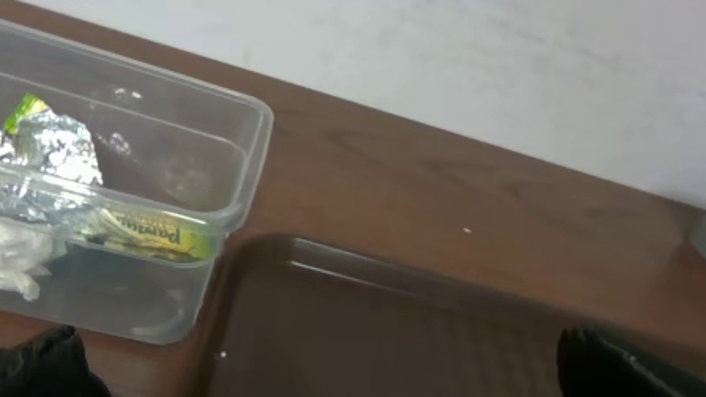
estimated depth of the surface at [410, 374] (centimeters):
31.2
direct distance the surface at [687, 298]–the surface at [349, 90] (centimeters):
40.3
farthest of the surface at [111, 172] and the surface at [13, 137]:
surface at [111, 172]
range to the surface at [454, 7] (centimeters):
55.5
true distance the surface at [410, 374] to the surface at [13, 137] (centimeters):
27.8
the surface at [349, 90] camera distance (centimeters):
60.4
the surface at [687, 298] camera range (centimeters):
50.7
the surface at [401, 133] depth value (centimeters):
58.5
